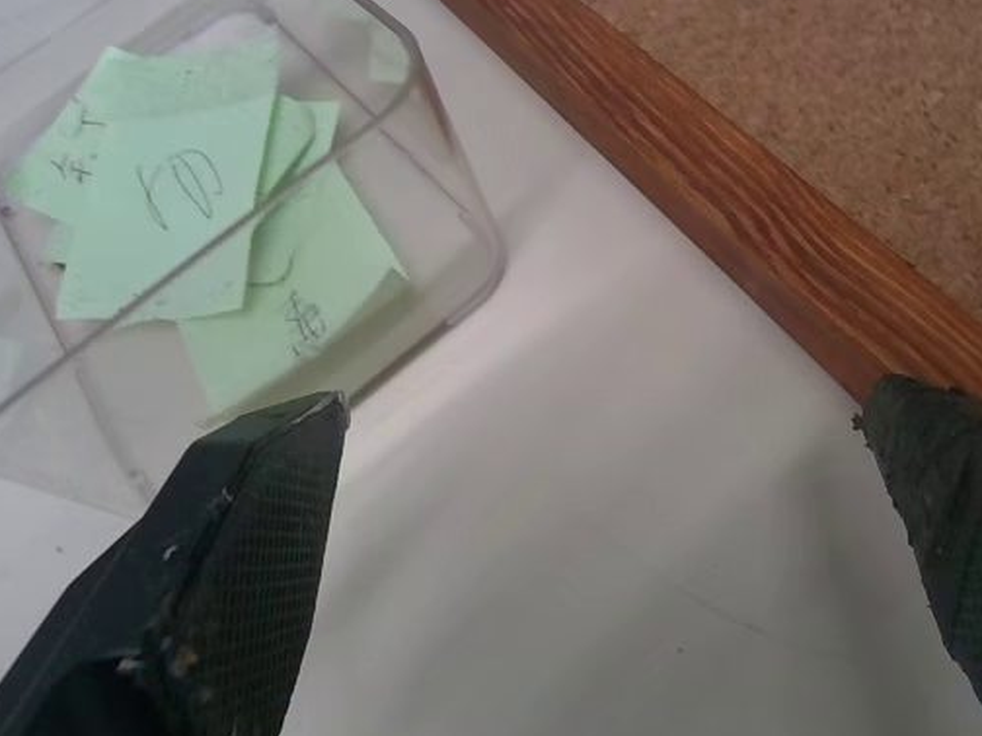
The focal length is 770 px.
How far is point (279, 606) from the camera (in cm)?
7.6
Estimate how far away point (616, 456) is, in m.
0.145
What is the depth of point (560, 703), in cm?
12.7
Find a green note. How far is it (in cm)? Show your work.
Position in the image: (347, 273)
Endpoints: (191, 359), (373, 222)
Size in pixels = √((373 - 191)² + (359 - 222)²) = 228 px
Actual size ≈ 4.7 cm
Depth = focal length · actual size / size in pixels = 770 · 4.7 / 228 = 15.9 cm
